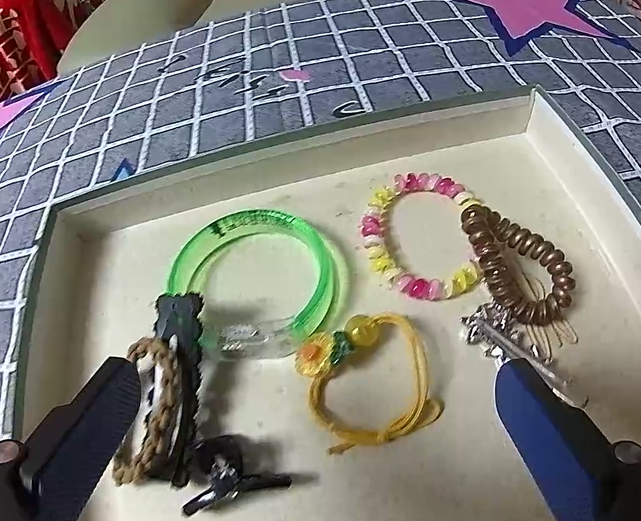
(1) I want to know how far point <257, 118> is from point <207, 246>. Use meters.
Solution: 0.113 meters.
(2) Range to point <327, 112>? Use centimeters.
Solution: 26.9 centimeters.
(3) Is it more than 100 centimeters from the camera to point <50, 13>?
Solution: No.
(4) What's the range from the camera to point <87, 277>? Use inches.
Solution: 8.5 inches.
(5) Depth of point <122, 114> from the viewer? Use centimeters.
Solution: 30.8 centimeters.
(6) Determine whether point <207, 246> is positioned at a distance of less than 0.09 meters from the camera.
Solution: No.
